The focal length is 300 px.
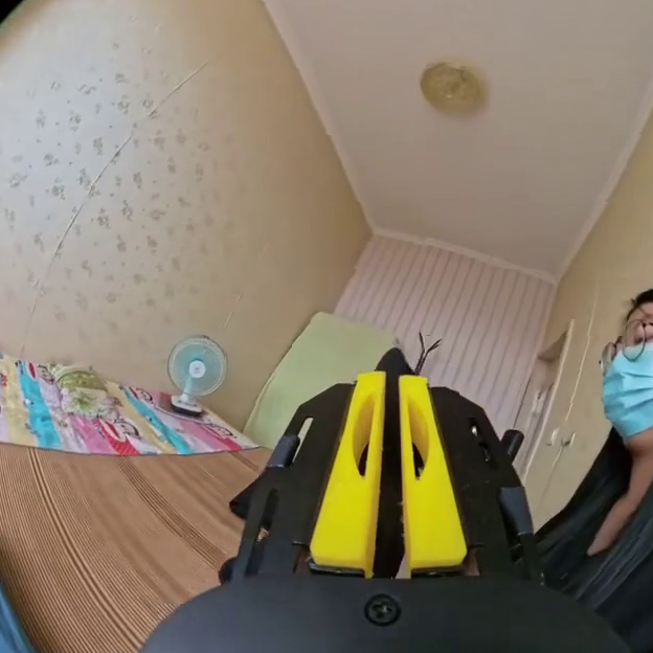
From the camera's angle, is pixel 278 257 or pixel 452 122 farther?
pixel 278 257

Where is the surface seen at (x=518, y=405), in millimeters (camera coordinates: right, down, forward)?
(1805, 711, 2317)

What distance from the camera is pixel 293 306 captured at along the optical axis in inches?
112.57

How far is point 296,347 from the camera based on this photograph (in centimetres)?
293.6

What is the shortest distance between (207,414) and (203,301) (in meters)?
0.777

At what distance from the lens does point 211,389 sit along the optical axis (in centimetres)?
185.6

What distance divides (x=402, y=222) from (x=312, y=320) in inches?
58.11

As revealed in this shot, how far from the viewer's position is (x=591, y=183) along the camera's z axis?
1.464 m

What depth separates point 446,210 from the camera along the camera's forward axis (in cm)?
266.4

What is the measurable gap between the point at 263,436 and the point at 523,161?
317.8cm

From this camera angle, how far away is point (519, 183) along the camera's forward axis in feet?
6.270

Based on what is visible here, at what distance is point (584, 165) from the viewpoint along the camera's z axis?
4.597ft

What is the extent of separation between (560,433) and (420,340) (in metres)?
1.840

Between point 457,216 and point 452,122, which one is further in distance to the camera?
point 457,216

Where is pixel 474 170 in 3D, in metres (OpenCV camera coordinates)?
(1.116, -1.335, 2.062)

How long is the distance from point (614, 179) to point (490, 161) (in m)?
0.957

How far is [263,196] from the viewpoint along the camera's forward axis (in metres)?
2.212

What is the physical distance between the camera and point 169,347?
1927 mm

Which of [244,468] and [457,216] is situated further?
[457,216]

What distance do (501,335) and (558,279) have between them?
3.211ft

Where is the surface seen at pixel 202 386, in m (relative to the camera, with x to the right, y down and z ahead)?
(-0.808, 0.354, 1.825)
